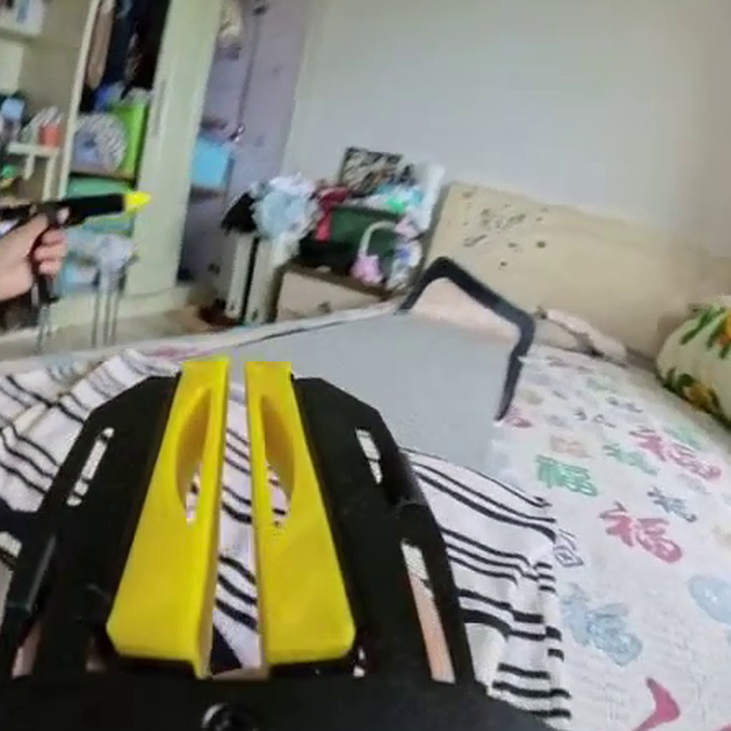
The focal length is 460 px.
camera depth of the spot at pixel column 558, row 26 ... 2.016 meters
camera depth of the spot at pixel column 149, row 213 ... 2.263 meters
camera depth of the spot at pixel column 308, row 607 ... 0.063 meters
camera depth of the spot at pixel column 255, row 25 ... 2.557 meters
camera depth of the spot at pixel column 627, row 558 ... 0.452 meters
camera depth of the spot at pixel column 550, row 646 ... 0.299 meters
